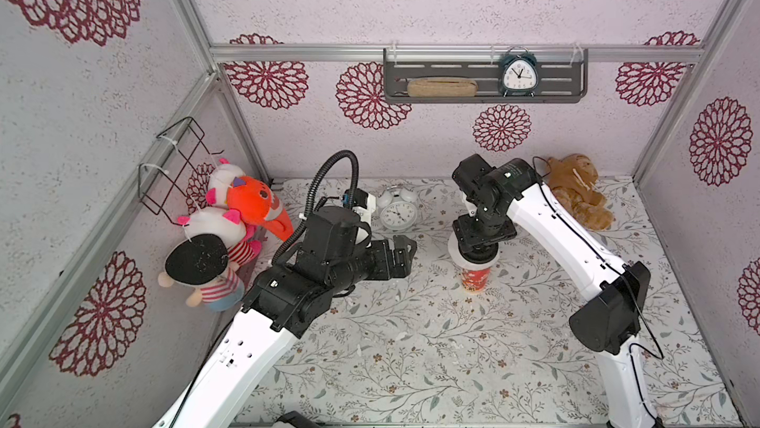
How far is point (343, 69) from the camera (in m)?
1.000
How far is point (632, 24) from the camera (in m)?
0.919
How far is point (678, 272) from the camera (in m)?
1.081
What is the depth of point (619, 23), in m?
0.914
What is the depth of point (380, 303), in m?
0.975
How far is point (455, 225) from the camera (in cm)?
78.8
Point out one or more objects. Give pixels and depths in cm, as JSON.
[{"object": "teal alarm clock on shelf", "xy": [520, 72], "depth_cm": 91.4}, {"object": "tan pouch on shelf", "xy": [417, 87], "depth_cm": 90.0}, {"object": "white alarm clock", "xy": [399, 205], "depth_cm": 105.1}]
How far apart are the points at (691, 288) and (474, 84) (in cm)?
77.8
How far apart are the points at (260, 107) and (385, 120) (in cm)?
33.7
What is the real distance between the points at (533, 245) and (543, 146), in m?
0.318
